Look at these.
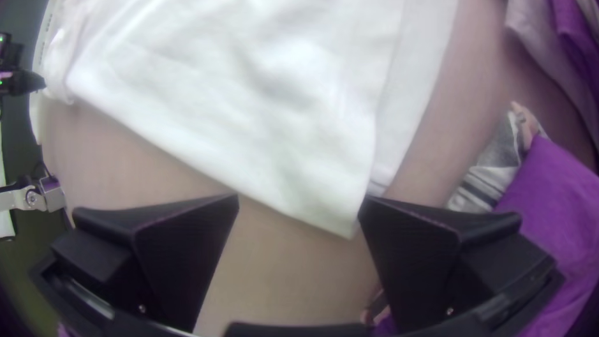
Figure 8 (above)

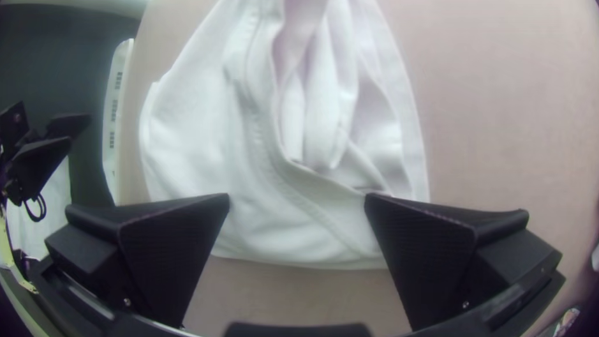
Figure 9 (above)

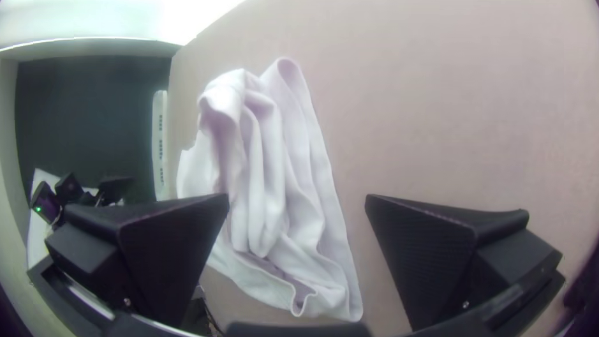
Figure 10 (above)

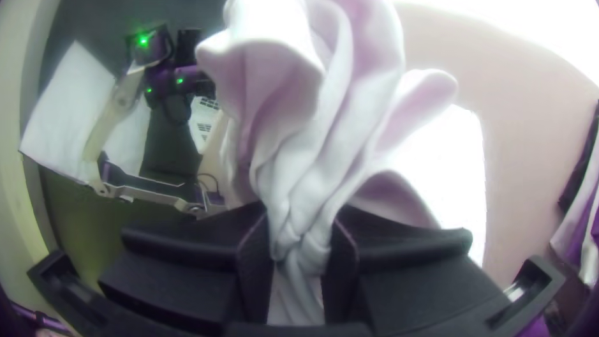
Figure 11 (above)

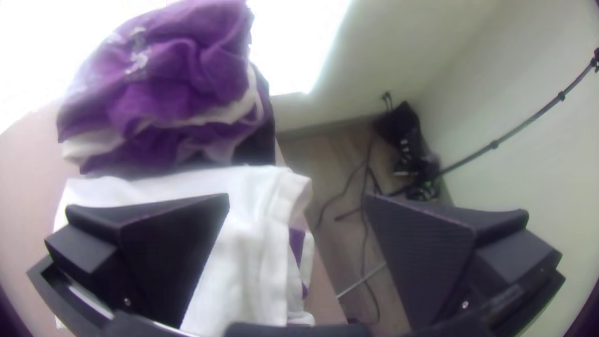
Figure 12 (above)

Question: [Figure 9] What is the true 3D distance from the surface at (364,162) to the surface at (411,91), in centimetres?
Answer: about 5.2 centimeters

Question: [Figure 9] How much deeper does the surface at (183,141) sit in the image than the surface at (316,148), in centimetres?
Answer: about 3.4 centimeters

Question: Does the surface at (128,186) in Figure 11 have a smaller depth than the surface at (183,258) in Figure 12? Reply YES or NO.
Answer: NO

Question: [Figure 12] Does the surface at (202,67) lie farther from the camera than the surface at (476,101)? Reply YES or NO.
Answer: NO

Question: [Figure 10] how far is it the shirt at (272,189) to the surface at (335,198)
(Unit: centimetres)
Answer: about 4.6 centimeters

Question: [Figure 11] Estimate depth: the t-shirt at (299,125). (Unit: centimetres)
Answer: about 8.0 centimeters

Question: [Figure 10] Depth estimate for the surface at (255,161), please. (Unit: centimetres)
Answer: about 12.0 centimeters

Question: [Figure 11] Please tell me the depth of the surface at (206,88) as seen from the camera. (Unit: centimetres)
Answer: about 28.9 centimeters

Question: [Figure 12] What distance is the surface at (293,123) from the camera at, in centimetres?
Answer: about 121.8 centimeters

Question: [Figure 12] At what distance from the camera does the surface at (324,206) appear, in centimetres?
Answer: about 133.7 centimeters

